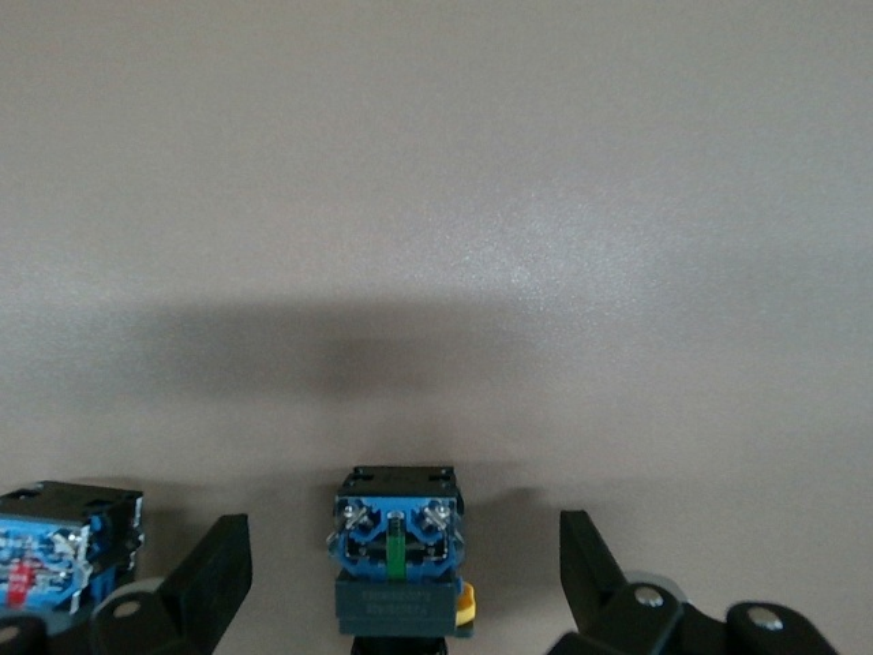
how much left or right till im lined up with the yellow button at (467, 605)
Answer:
Relative to the jaws, the side-to-side position of the yellow button at (467, 605) is 18 millimeters right.
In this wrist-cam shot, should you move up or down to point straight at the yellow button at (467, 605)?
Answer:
To point right at the yellow button at (467, 605), the image-frame shift for the gripper is down.
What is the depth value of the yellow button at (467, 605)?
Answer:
The image puts the yellow button at (467, 605) at a depth of 150 millimeters.
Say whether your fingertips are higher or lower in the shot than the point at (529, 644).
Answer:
The fingertips are higher in the shot.
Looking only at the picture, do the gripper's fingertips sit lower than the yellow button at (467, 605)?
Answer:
No.
